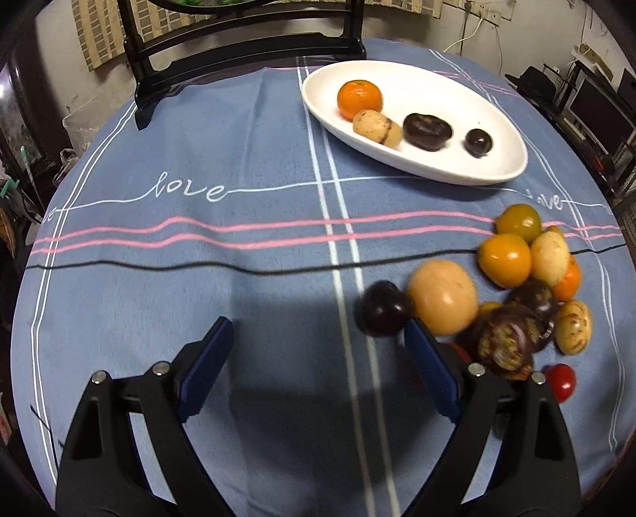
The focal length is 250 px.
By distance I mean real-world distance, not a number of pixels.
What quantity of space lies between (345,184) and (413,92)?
0.686 ft

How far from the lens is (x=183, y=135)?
21.9 centimetres

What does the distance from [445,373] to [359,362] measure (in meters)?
0.06

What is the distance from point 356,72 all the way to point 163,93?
12.50 inches

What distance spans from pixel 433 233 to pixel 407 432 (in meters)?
0.13

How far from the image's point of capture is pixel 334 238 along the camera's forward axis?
15.9 centimetres

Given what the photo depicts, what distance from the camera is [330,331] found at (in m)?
0.13

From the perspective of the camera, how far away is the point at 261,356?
0.400ft

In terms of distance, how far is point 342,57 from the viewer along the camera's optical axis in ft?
1.01

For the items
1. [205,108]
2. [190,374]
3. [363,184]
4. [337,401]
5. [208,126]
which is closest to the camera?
[190,374]

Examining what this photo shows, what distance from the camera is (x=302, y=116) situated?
0.740 ft

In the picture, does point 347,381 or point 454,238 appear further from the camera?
point 454,238

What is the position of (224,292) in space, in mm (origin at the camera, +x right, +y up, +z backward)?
(-55, -24, -135)

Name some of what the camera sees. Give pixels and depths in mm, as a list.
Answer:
- blue tablecloth (239,258): 149 mm
- dark plum (383,308): 118 mm
- white plate (512,167): 167 mm
- pale tan fruit (442,296): 113 mm

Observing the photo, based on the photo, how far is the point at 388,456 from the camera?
9.3cm

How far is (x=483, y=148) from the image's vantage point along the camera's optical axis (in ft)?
0.61

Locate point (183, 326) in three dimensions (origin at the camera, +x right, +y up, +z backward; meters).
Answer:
(-0.081, -0.045, -0.126)

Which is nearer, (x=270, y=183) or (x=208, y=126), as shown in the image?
(x=270, y=183)
